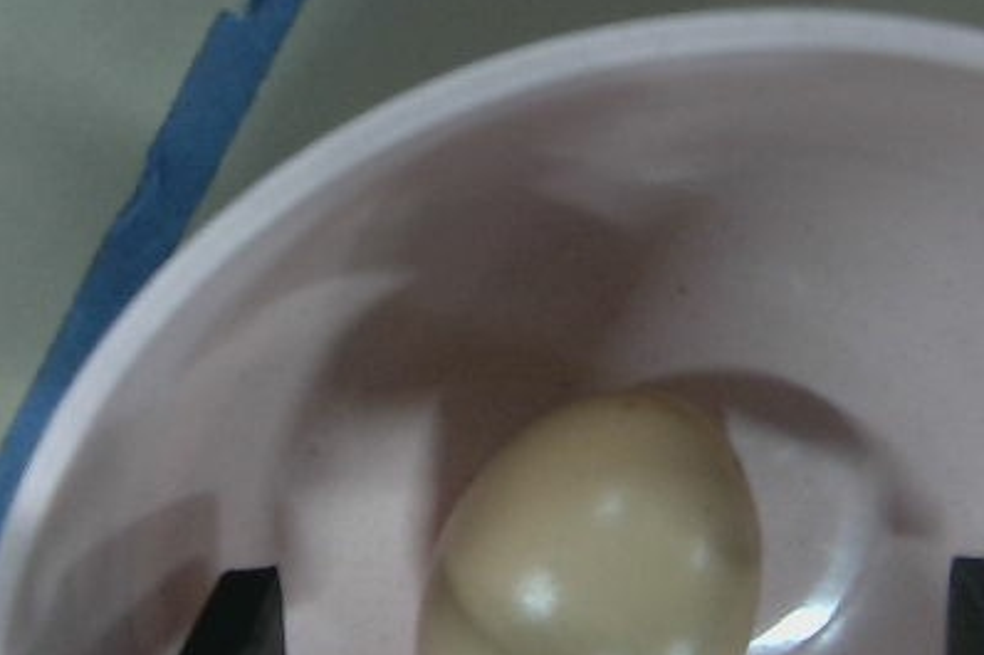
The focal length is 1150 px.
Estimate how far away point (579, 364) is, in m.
0.17
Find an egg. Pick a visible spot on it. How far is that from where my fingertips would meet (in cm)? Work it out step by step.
Where the fingertips would meet: pixel (607, 600), depth ≈ 16.0 cm
Egg: pixel (592, 594), depth ≈ 14.1 cm
Forward = object depth - fingertip depth = 14.1 - 16.0 = -1.9 cm
Right of the fingertips ≈ -0.3 cm
Down from the fingertips ≈ -0.8 cm
Distance = sqrt(forward^2 + right^2 + down^2) = sqrt((-1.9)^2 + (-0.3)^2 + (-0.8)^2) = 2.1 cm
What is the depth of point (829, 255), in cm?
15.7
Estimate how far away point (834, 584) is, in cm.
17.0
